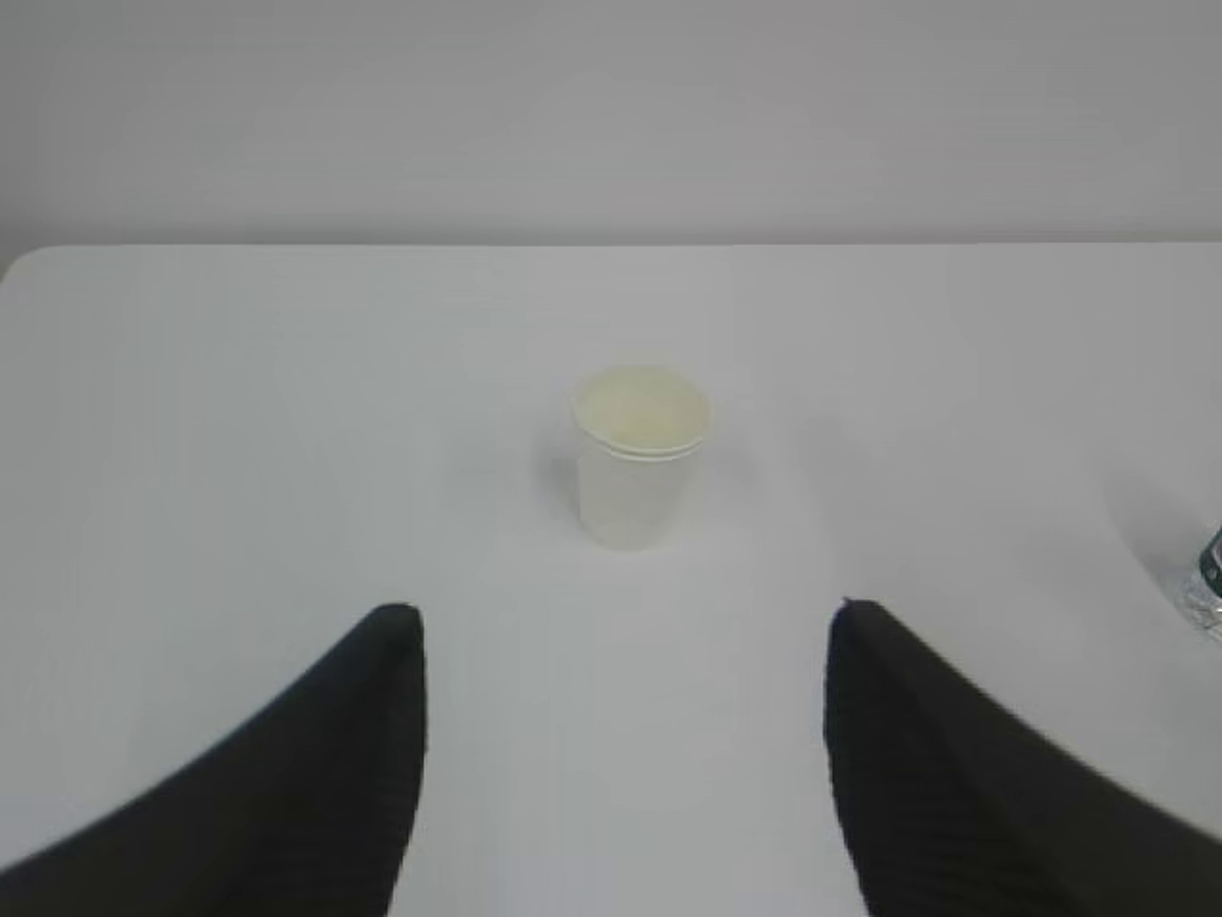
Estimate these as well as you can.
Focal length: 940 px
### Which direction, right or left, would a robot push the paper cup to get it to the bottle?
right

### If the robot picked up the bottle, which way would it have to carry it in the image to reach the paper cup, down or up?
up

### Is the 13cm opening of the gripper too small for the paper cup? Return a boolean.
False

